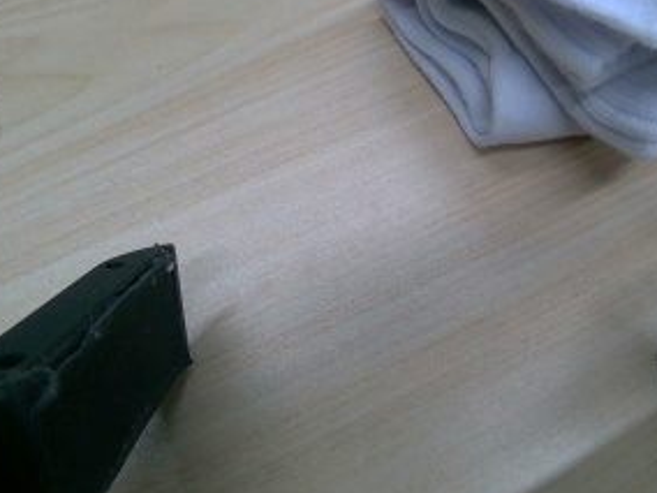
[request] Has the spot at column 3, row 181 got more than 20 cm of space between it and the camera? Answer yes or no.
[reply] No.
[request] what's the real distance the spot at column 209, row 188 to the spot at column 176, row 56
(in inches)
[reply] Straight line: 1.8 in.
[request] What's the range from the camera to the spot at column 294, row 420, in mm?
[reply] I'd estimate 97 mm.
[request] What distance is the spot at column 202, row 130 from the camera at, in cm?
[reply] That's 12.9 cm.
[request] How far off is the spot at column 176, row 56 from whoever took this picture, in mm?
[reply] I'd estimate 141 mm.
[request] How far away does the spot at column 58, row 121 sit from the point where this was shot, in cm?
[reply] Looks like 13.4 cm.
